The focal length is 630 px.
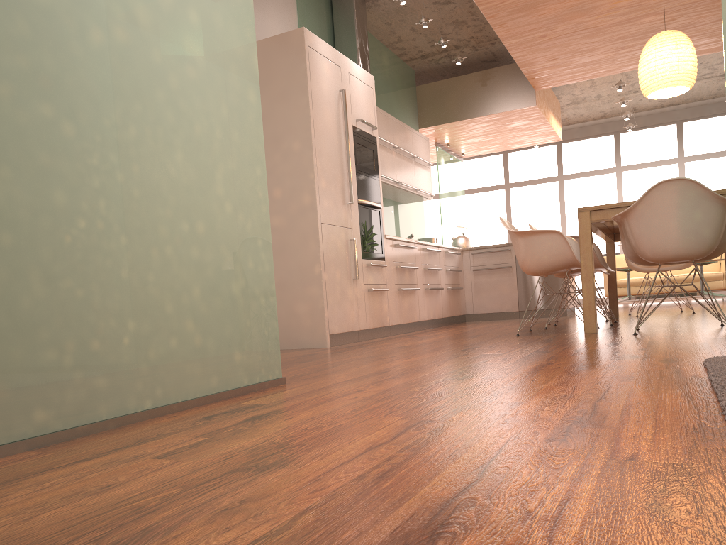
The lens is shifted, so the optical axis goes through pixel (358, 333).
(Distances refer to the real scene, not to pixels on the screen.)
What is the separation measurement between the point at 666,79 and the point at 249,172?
3.84m

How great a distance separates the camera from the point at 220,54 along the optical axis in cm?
219

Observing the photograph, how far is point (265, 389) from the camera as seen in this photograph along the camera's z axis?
2299 mm

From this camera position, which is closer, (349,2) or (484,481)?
(484,481)

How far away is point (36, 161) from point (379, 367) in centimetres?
168

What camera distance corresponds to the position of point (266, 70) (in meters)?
4.58

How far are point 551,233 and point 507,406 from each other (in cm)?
287

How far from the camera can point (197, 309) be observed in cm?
202

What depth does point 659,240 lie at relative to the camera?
3.59 metres

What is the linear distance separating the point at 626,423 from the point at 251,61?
1.86 metres

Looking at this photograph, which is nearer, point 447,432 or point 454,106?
point 447,432

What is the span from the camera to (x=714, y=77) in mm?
9619

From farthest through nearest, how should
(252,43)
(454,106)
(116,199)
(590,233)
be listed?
(454,106) → (590,233) → (252,43) → (116,199)

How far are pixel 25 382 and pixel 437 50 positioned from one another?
7513 millimetres

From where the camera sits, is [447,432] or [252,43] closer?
[447,432]

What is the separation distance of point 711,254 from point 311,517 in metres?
3.82

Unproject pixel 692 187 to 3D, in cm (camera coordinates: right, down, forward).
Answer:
(183, -80, 343)

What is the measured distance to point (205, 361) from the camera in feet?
6.69

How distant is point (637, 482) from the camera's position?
2.95 feet

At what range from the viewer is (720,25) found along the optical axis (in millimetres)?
6194

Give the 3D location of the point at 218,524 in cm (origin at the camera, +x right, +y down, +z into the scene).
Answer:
(-19, 26, 85)

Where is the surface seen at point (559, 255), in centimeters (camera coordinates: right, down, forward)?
(135, -52, 420)

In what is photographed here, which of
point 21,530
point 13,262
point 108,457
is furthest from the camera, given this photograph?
point 13,262
